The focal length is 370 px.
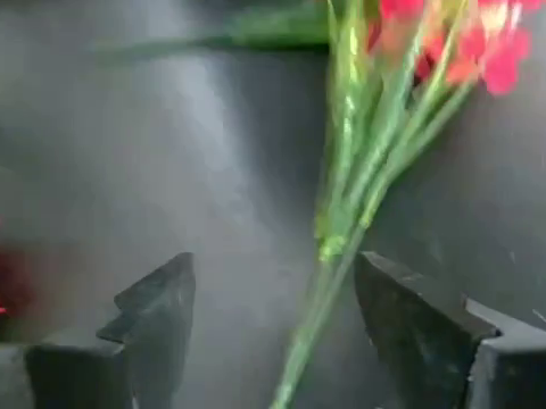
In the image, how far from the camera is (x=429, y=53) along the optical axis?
200 millimetres

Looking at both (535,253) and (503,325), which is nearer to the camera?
(503,325)

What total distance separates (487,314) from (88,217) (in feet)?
0.791

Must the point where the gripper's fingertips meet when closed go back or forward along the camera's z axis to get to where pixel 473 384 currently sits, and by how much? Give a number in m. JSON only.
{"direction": "back", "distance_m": 0.047}

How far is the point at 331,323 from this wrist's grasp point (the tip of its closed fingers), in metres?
0.104

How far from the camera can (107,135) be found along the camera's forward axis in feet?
0.875

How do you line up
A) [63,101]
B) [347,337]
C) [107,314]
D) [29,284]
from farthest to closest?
[63,101]
[29,284]
[347,337]
[107,314]

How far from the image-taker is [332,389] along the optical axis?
7.40 inches

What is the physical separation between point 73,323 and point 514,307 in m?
0.246

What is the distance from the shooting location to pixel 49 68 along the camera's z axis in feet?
0.994

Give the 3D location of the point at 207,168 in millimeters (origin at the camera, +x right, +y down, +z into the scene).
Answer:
(-44, -24, 243)

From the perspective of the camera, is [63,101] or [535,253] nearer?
[535,253]

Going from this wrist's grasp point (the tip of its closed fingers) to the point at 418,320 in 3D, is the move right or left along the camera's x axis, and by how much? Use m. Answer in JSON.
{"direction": "right", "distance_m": 0.026}

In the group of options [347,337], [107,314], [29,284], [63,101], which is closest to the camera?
[107,314]

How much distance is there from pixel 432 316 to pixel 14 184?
0.984 feet

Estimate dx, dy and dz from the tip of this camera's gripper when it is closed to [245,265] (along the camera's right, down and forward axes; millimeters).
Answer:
(-20, 17, 107)

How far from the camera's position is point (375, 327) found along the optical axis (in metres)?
0.095

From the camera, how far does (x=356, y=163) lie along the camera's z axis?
0.676 feet

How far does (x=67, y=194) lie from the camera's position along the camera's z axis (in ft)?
0.833

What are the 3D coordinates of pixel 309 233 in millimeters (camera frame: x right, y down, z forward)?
(21, 17, 218)

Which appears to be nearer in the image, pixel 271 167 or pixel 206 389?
pixel 206 389

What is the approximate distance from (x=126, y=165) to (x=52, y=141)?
7.3 centimetres

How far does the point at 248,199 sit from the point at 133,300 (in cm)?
16.2

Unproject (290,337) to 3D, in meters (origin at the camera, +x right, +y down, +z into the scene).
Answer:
(0.009, 0.072, 0.199)

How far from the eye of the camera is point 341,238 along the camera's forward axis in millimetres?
209

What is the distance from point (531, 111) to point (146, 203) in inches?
9.52

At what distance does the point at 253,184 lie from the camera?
0.769ft
